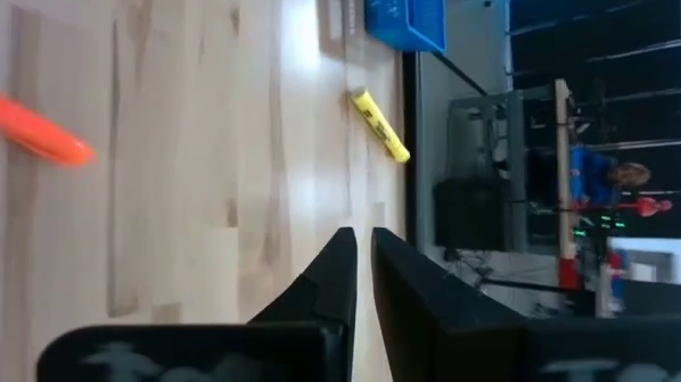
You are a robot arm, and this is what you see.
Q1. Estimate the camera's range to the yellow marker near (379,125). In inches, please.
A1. 16.3in.

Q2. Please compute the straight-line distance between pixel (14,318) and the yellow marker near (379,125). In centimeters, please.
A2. 34.0cm.

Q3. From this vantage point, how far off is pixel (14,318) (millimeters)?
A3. 164mm.

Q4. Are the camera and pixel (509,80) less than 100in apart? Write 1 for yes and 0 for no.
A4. 0

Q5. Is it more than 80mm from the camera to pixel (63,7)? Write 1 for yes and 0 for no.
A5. 1

